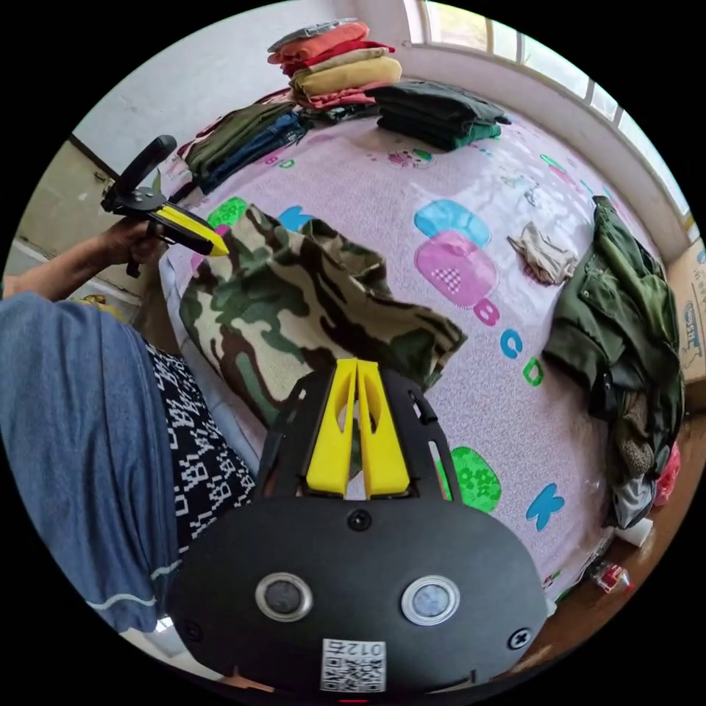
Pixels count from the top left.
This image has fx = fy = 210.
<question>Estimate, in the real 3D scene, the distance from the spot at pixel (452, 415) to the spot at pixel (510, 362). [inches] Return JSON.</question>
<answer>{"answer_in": 5.6}</answer>
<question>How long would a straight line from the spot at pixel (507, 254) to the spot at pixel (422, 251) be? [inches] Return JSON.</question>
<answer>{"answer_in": 7.5}</answer>
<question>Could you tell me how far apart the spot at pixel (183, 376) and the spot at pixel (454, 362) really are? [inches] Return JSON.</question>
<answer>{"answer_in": 18.8}</answer>
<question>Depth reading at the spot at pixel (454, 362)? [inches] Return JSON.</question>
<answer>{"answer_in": 12.1}</answer>
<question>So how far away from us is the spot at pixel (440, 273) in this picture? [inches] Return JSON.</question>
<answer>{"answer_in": 13.2}</answer>
